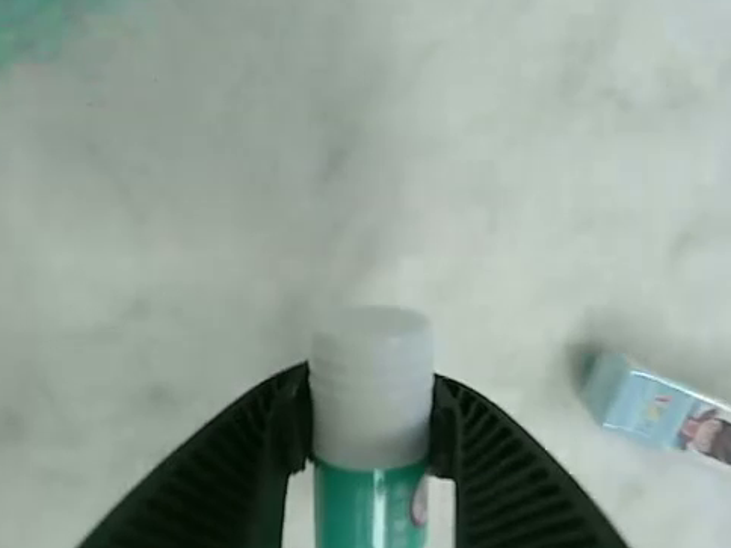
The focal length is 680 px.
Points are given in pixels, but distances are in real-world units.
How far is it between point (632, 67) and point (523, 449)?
9.8 centimetres

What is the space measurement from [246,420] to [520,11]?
106mm

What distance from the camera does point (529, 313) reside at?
0.557ft

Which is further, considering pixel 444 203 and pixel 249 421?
pixel 444 203

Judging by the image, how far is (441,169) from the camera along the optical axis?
0.524 feet

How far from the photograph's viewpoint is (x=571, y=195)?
0.534 feet

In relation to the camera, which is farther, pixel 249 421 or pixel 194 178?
pixel 194 178

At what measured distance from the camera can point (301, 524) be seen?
17.6cm

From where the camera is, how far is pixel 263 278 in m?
0.16

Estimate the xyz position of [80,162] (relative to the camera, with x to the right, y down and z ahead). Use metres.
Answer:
(-0.063, -0.025, 0.153)

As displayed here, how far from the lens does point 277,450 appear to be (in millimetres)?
109

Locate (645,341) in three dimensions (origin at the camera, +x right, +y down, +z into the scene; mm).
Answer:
(72, 18, 173)

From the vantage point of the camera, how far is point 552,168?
0.16 meters

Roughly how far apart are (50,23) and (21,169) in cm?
3.2

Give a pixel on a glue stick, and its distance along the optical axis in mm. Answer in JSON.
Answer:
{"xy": [372, 507], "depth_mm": 120}

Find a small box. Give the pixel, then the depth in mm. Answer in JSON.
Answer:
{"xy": [686, 429], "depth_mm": 174}

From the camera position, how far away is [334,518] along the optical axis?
123mm

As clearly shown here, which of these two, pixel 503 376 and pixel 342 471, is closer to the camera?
pixel 342 471

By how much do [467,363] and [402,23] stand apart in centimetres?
8.3
